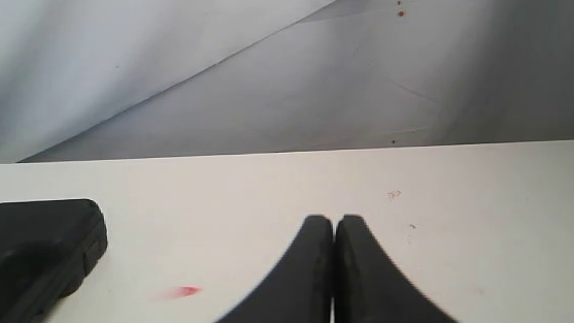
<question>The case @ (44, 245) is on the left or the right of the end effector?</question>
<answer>Left, as far as I can tell.</answer>
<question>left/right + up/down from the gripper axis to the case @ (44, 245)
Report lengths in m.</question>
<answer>Move 0.24 metres left and 0.17 metres down.</answer>
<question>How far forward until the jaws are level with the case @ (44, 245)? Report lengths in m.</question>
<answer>About 0.28 metres along the axis.</answer>
